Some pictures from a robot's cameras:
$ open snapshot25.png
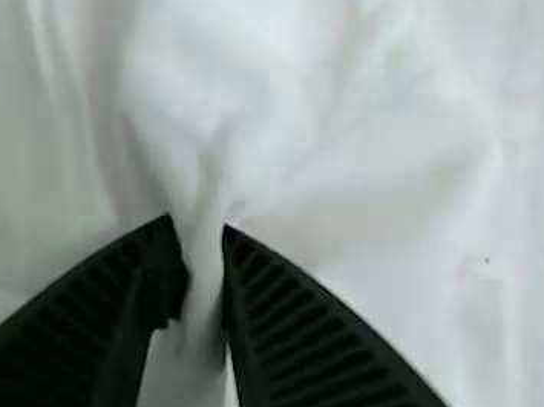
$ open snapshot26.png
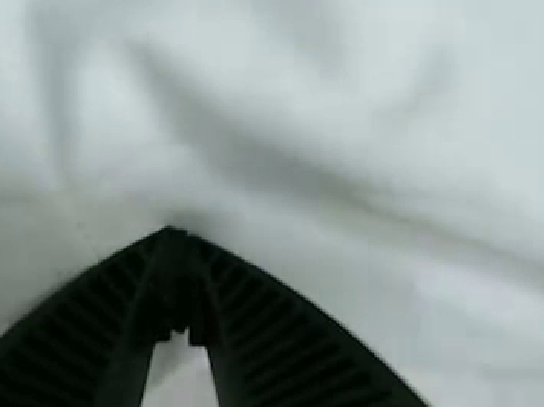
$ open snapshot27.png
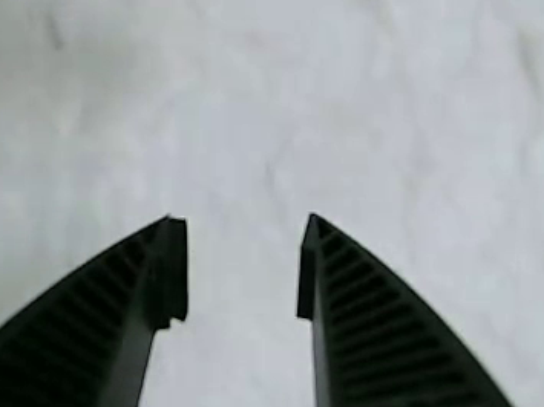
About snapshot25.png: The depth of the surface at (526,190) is 13.1 centimeters.
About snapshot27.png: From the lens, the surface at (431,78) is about 16.8 centimeters away.
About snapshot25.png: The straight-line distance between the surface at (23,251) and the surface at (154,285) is 3.4 centimeters.
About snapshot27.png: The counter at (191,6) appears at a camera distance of 15.8 centimeters.
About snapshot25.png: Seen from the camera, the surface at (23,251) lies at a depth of 14.8 centimeters.
